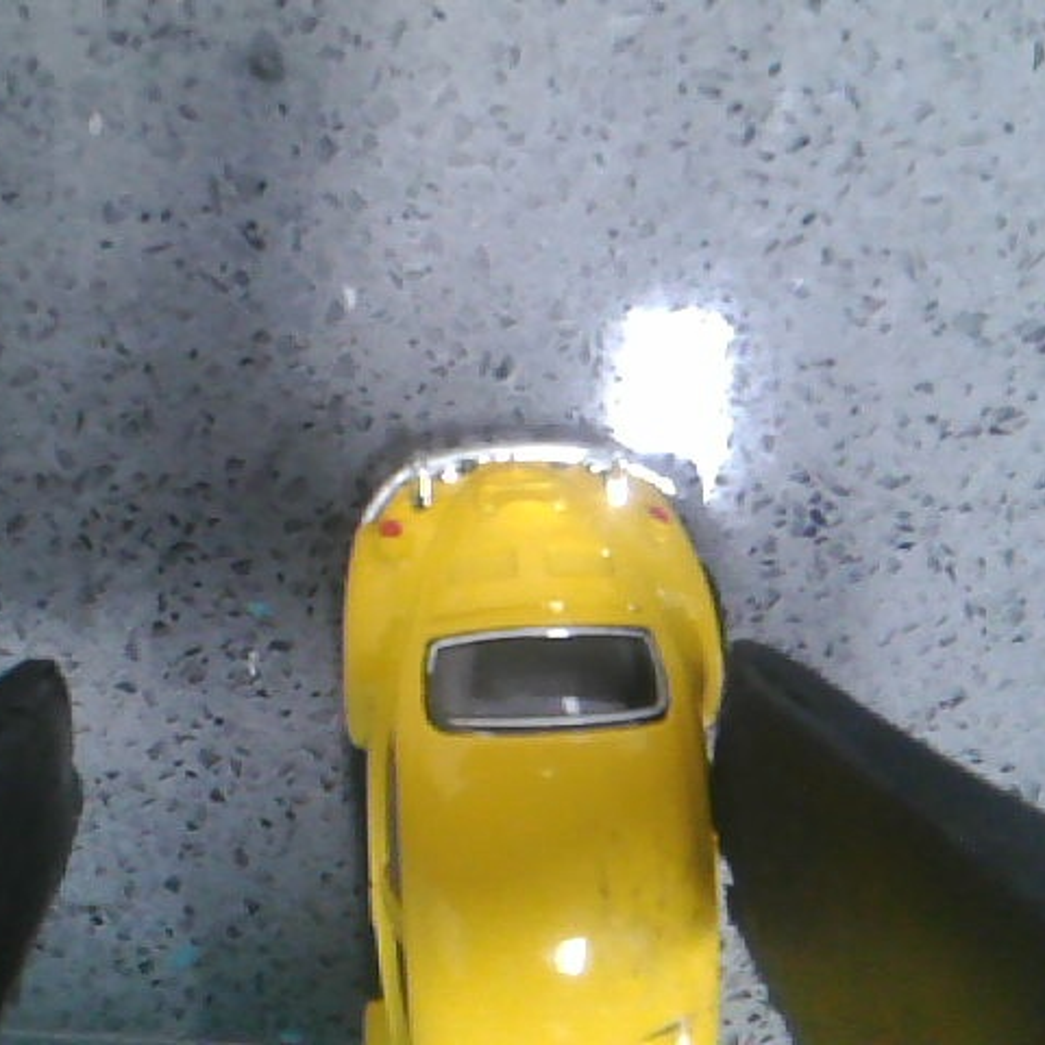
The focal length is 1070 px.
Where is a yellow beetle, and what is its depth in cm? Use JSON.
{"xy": [532, 658], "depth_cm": 11.2}
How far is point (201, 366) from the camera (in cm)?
13.7
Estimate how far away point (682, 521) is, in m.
0.139
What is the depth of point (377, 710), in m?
0.124
